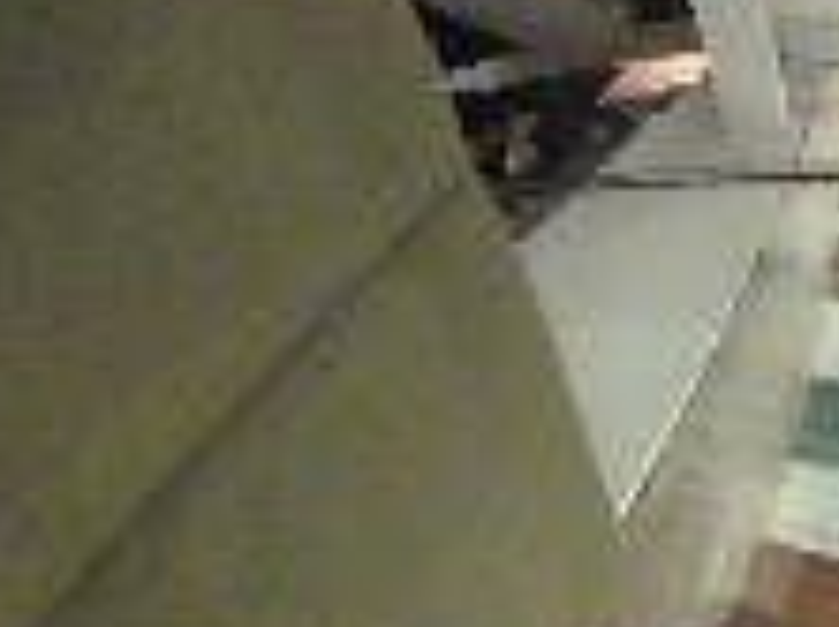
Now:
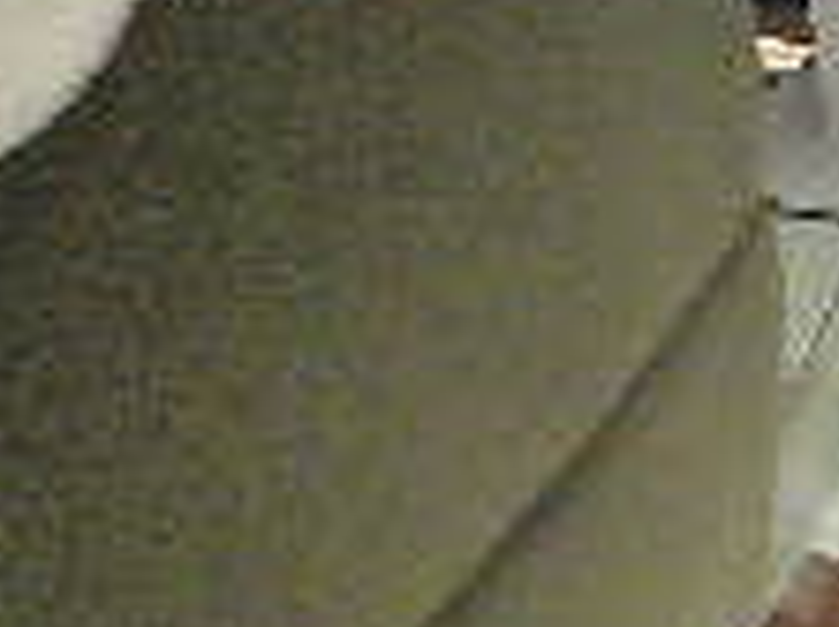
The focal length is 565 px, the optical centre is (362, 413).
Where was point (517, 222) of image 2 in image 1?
[107, 233]
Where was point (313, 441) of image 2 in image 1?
out of view
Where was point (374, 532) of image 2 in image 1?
[28, 452]
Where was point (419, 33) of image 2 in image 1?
[6, 131]
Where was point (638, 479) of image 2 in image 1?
[329, 432]
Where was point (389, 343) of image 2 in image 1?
[9, 320]
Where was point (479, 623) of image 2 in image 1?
[165, 544]
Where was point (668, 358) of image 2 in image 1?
[333, 326]
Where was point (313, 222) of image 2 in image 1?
out of view
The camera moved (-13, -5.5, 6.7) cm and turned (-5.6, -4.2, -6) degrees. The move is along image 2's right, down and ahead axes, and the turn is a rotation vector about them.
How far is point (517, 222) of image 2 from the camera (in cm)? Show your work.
Match in image 1: (107, 233)
Lens distortion: too large to triangulate
Depth ≈ 15.9 cm
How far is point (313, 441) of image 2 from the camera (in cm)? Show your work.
Match in image 1: out of view, so can't triangulate
Depth ≈ 14.1 cm
